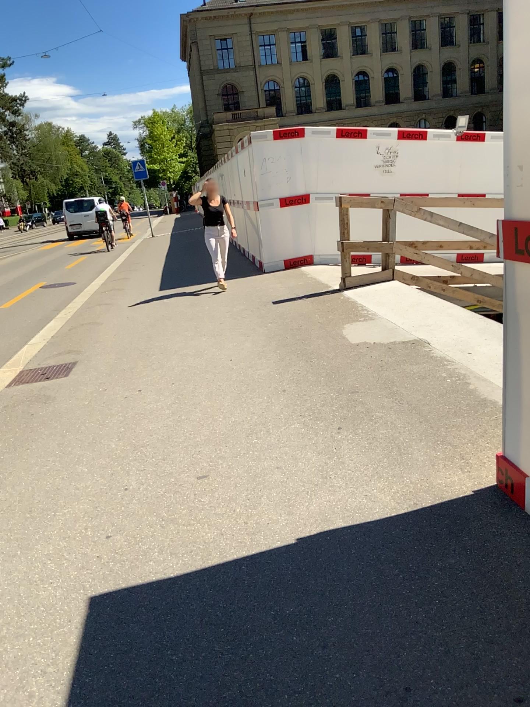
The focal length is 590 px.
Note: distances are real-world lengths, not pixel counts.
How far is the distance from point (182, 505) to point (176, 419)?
1035mm

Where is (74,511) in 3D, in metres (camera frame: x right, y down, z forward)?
(-0.90, 0.75, 2.77)

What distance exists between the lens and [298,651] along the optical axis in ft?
5.81

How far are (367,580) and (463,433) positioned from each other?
1.24m

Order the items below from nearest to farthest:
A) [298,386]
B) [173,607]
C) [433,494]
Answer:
1. [173,607]
2. [433,494]
3. [298,386]

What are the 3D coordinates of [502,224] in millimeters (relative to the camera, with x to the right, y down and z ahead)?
(873, -472, 2172)

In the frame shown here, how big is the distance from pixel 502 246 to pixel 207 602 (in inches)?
65.6

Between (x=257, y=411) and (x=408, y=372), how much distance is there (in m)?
1.08

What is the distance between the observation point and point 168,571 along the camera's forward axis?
224cm

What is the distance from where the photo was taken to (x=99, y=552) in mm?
2416

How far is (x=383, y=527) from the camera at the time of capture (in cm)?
233

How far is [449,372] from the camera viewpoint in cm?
386

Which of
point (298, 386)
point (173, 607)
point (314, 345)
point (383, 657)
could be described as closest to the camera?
point (383, 657)

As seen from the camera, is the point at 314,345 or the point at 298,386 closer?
the point at 298,386

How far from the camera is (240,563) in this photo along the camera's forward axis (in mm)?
2230

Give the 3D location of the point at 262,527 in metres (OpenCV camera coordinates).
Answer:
(-0.02, 0.73, 2.44)

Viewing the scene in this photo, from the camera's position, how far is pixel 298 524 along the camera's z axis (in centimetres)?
243

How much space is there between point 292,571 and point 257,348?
2921mm

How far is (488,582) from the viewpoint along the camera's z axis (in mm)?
1957

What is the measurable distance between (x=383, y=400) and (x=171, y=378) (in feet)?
5.54

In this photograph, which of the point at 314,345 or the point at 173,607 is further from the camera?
the point at 314,345

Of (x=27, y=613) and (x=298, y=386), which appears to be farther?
(x=298, y=386)

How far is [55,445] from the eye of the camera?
355 cm
